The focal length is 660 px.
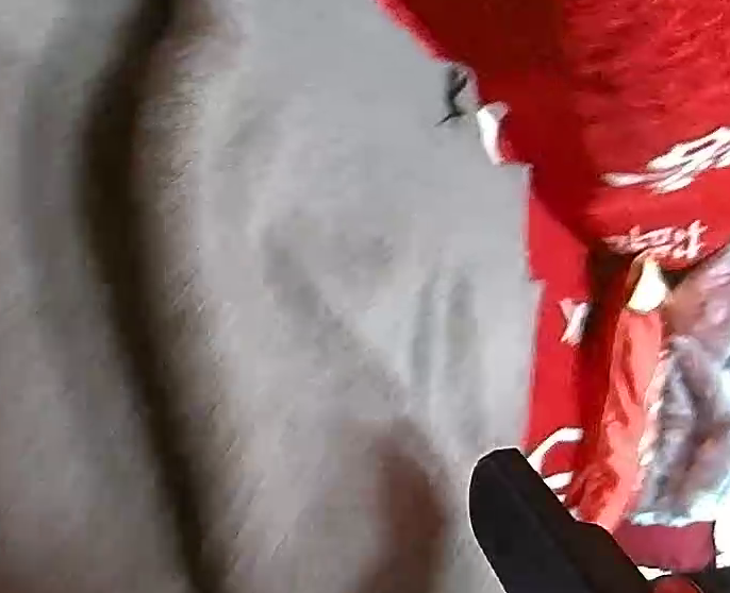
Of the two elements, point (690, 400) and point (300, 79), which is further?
point (690, 400)

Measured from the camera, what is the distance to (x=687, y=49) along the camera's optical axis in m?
0.305

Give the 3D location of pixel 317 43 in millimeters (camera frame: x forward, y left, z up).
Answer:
(209, 13, 84)

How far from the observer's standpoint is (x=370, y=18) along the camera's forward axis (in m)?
0.251

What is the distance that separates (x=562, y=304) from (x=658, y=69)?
0.463 metres

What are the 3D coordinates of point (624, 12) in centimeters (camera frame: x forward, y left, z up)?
(27.6, -13.1, 12.9)

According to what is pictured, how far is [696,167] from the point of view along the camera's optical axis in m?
0.504

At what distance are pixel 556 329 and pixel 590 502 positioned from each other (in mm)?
265

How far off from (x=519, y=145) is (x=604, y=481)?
1.775 ft

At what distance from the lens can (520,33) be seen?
0.315 metres

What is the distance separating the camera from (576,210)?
0.680 meters

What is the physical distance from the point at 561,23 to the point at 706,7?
77 mm

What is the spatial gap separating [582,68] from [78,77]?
0.974 feet

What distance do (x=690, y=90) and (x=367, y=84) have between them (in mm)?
236

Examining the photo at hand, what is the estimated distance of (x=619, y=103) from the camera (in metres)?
0.378

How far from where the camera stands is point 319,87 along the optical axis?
206 millimetres

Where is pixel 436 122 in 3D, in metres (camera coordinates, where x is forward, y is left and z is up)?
(0.305, -0.036, 0.081)

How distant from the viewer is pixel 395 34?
274 mm

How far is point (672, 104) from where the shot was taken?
373 millimetres
